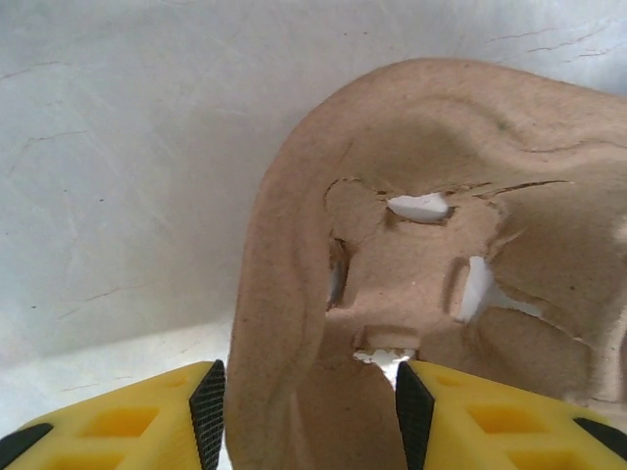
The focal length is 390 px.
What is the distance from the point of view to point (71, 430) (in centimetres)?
6.2

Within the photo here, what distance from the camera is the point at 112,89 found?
9.2 centimetres

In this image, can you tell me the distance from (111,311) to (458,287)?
0.336 ft

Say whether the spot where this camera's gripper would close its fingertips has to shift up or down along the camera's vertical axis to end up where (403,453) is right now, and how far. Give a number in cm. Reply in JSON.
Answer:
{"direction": "down", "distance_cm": 1.9}

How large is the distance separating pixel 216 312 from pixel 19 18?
8.4 cm

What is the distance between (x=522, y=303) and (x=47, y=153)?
0.14 m

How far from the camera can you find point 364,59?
10.4cm

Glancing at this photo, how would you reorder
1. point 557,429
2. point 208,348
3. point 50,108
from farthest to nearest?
point 208,348 > point 50,108 > point 557,429

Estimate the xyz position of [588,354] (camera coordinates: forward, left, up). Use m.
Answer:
(0.102, -0.075, -0.032)

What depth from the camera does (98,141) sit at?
0.308 ft

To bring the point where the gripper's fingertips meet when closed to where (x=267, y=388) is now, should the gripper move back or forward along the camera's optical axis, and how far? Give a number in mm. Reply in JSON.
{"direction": "back", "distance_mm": 18}

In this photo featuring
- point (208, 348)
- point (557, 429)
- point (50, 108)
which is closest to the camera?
point (557, 429)

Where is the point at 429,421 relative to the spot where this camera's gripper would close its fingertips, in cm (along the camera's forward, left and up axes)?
(-2.0, -2.2, 0.0)

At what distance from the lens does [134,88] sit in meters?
0.09

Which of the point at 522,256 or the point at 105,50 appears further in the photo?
the point at 522,256

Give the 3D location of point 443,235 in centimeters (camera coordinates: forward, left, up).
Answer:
(11.6, -4.1, 0.0)

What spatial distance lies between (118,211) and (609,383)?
0.441 feet

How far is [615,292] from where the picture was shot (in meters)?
0.10

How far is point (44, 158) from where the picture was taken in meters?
0.09

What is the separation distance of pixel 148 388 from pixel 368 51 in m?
0.10

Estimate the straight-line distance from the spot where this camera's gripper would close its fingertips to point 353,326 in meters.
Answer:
0.03

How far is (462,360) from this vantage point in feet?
0.40

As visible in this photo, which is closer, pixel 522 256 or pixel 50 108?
pixel 50 108

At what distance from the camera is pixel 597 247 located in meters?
0.10

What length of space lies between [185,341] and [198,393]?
0.122ft

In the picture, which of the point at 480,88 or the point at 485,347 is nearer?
the point at 480,88

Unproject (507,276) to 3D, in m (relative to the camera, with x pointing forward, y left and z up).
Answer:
(0.121, -0.063, -0.013)
